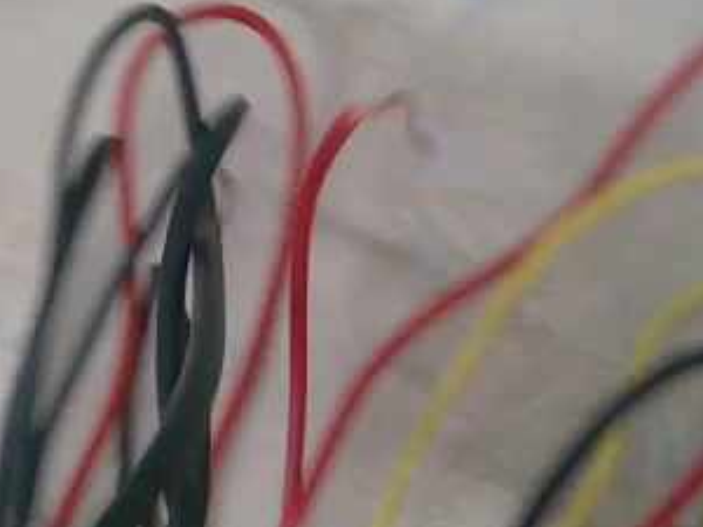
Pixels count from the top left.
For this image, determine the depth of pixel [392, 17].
7.9 inches.
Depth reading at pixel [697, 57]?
7.2 inches.
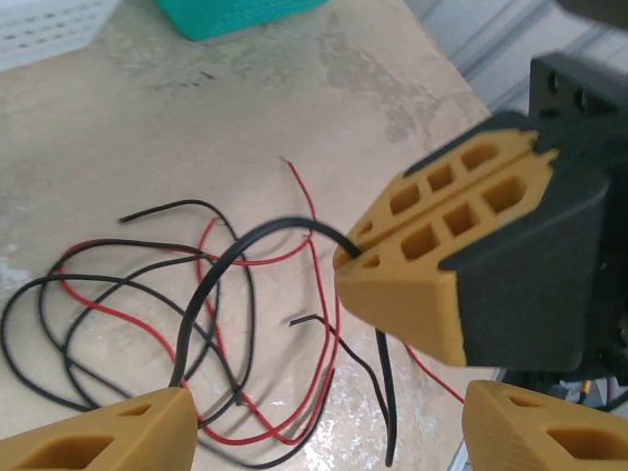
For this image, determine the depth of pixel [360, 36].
20.0 inches.
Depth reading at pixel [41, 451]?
2.7 inches.
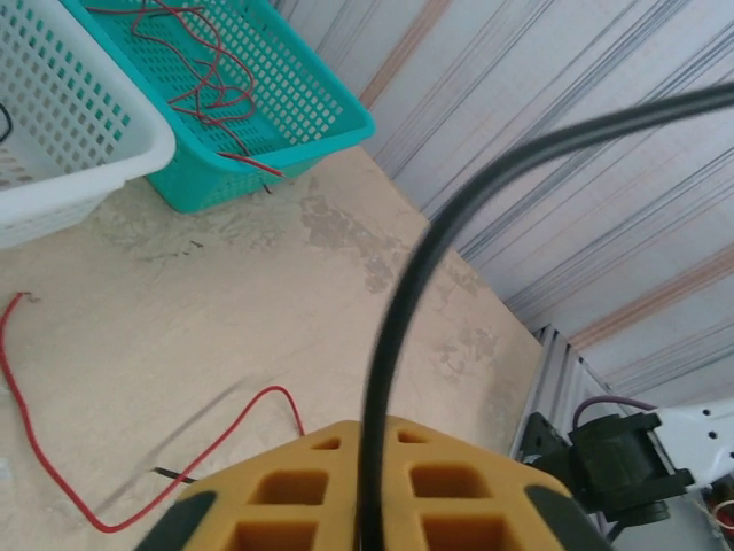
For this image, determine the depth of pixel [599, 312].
27.1 inches.
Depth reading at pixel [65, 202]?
9.4 inches.
